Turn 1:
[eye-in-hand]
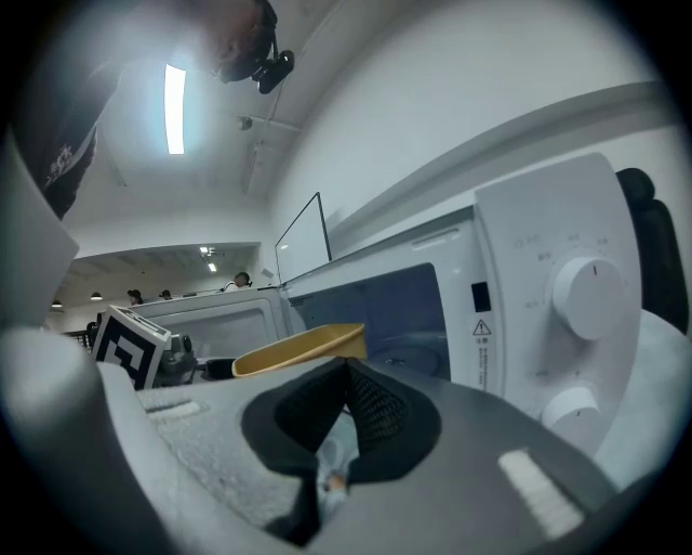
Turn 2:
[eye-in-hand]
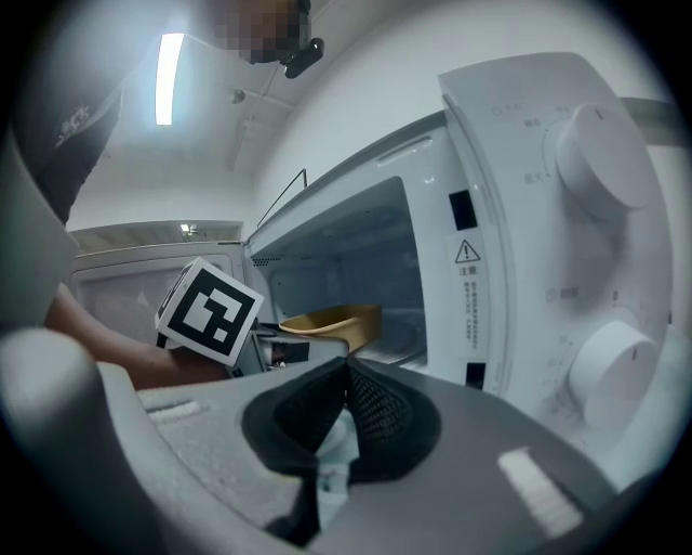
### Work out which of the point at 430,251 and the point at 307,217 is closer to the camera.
the point at 430,251

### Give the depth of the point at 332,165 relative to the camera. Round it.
1.1 metres

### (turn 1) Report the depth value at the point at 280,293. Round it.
0.3 metres

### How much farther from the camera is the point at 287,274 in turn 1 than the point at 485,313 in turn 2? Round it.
1.8 metres

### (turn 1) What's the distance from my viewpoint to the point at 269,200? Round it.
2.7 metres

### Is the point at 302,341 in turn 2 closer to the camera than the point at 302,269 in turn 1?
yes

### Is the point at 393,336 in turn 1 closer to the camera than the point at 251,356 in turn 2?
no

